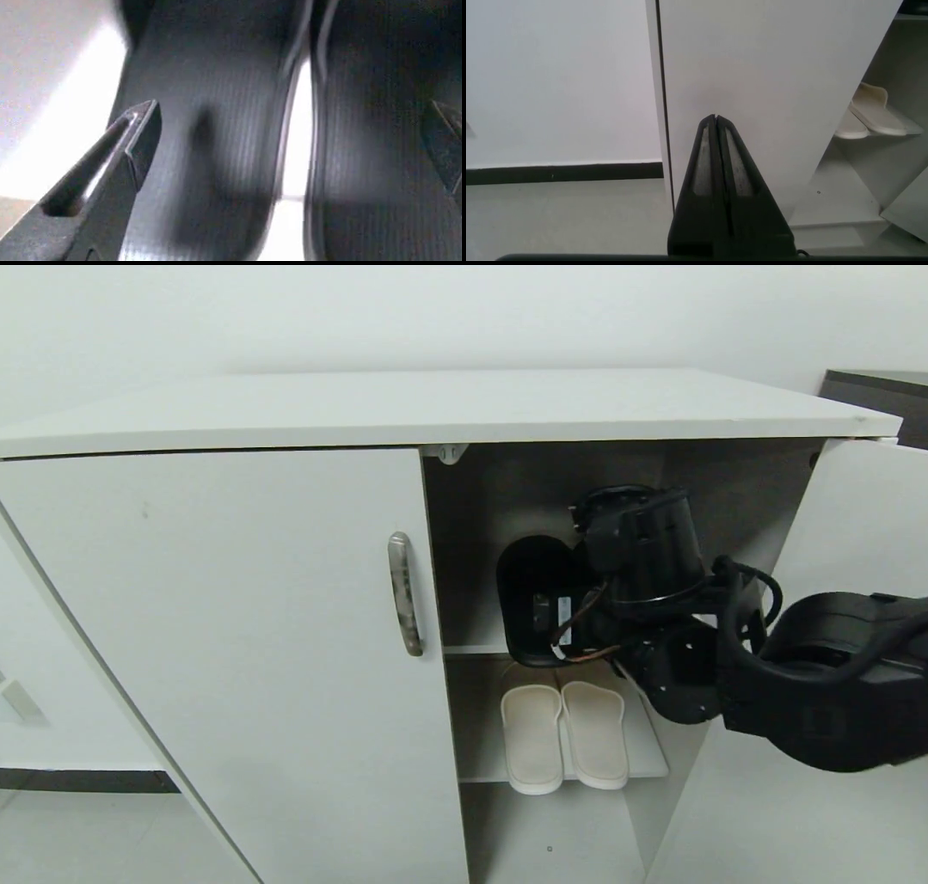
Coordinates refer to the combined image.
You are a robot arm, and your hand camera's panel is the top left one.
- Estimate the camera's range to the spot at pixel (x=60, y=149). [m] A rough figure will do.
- approximately 0.18 m
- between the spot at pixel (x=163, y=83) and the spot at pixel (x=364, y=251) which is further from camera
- the spot at pixel (x=163, y=83)
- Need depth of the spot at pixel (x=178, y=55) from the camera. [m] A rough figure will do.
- approximately 0.18 m
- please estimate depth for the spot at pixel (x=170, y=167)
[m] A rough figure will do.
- approximately 0.16 m
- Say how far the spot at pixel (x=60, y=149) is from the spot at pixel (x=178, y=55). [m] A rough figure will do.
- approximately 0.07 m
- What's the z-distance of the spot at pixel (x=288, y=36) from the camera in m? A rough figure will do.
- approximately 0.18 m
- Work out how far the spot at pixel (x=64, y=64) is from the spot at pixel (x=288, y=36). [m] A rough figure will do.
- approximately 0.12 m
